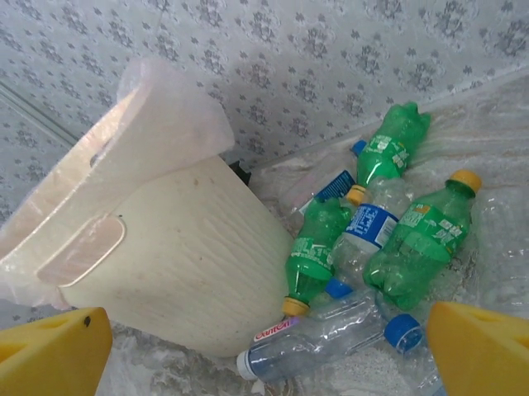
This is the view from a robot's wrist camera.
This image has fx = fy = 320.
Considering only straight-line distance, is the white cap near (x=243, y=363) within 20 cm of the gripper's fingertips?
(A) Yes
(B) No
(B)
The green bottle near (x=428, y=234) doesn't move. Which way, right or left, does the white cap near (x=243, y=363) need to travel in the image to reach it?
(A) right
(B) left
(A)
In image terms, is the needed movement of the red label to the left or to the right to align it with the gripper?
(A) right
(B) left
(B)
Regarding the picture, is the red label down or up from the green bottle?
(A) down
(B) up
(A)
